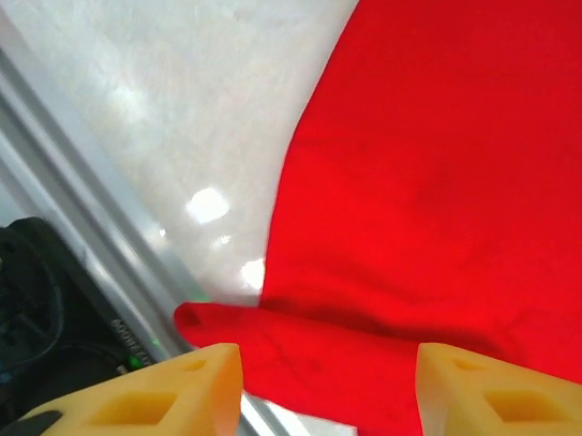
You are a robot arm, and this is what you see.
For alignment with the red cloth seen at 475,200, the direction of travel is right.
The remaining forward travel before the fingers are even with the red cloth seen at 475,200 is 115 millimeters.
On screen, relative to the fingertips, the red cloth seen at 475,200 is higher.
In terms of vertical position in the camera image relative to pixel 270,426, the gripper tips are further up.
